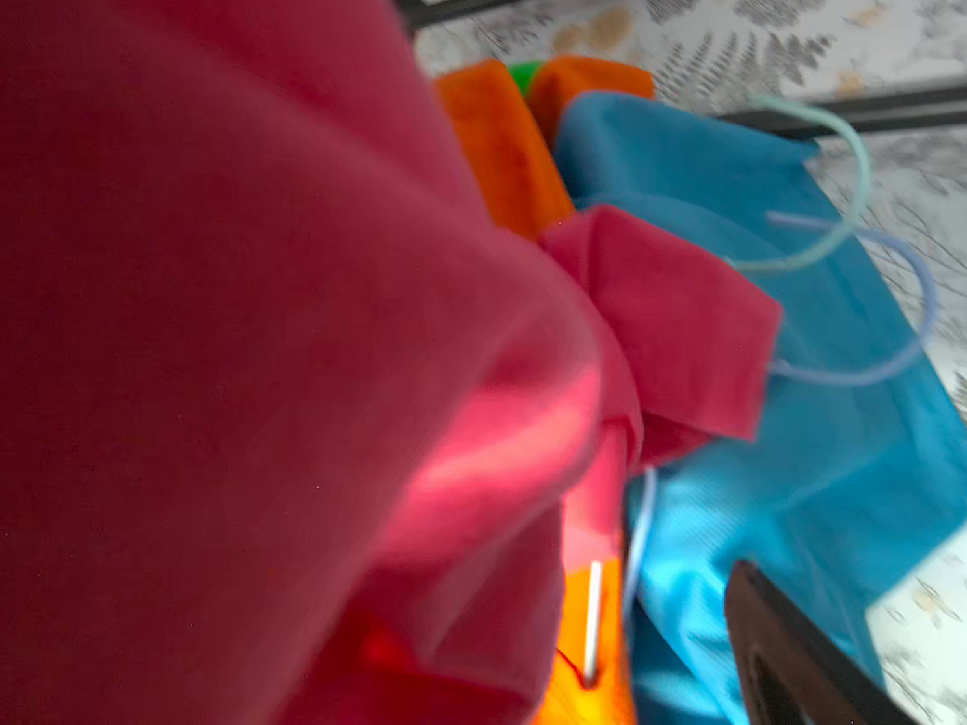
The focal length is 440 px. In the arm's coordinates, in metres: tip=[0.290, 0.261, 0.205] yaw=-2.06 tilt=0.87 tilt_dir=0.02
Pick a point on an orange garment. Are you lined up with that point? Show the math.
Orange garment: pixel (569, 76)
Spot straight below the gripper: (655, 537)
Offset right in the image ≈ -0.039 m
Offset up in the image ≈ 0.222 m
Image right, in the arm's axes = (cos(yaw), sin(yaw)) = (cos(-2.06), sin(-2.06)) = (-0.470, -0.883)
Image up, in the arm's axes = (-sin(yaw), cos(yaw)) = (0.883, -0.470)
Move = offset right × image right + offset up × image up = -0.039 × (-0.470, -0.883) + 0.222 × (0.883, -0.470) = (0.214, -0.070) m
Target = tip + move = (0.290, 0.261) + (0.214, -0.070) = (0.504, 0.191) m
Distance to move = √(0.214² + (-0.070)²) = 0.225 m
Lined up (within 0.02 m)? 0.225 ≥ 0.02, so no
